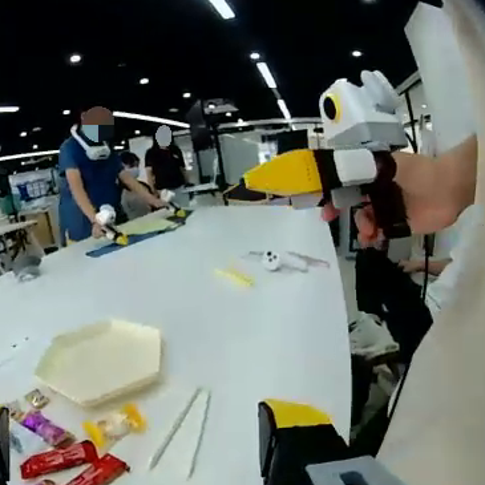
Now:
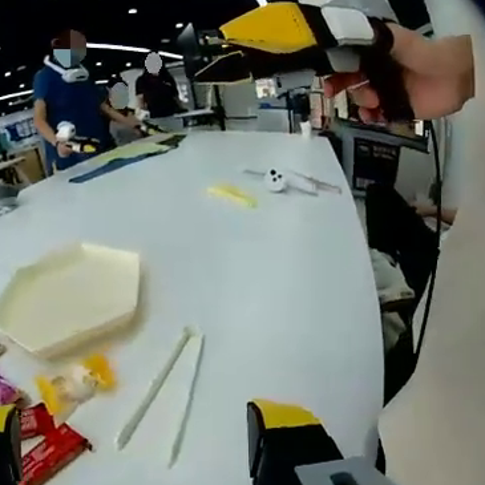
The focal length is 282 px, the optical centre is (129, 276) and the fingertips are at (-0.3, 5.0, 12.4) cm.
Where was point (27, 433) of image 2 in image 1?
[77, 461]
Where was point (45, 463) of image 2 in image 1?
[94, 481]
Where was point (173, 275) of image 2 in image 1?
[186, 346]
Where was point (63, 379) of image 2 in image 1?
[105, 422]
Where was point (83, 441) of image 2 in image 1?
[122, 465]
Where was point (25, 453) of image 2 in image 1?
[78, 475]
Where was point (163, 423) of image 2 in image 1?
[182, 451]
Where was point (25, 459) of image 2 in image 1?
[78, 479]
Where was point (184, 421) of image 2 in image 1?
[197, 450]
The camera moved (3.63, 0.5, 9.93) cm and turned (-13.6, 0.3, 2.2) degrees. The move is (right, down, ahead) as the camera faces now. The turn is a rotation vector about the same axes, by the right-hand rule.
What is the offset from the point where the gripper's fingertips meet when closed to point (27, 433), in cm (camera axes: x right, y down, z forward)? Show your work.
In image 1: (77, 461)
Lens distortion: too large to triangulate
Depth: about 21.0 cm
Right of the camera: about -9.1 cm
Down from the camera: about 13.9 cm
From the fingertips = (right, down, depth) - fingertips = (-9.1, 13.9, 21.0) - (-0.3, 5.0, 12.4) = (-8.8, 8.9, 8.6) cm
Would the fingertips close on that exact spot? no
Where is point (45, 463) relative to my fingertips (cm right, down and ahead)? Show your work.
In image 1: (94, 481)
Lens distortion: too large to triangulate
Depth: about 18.1 cm
Right of the camera: about -6.6 cm
Down from the camera: about 14.8 cm
From the fingertips = (right, down, depth) - fingertips = (-6.6, 14.8, 18.1) - (-0.3, 5.0, 12.4) = (-6.3, 9.8, 5.7) cm
Would the fingertips close on that exact spot? no
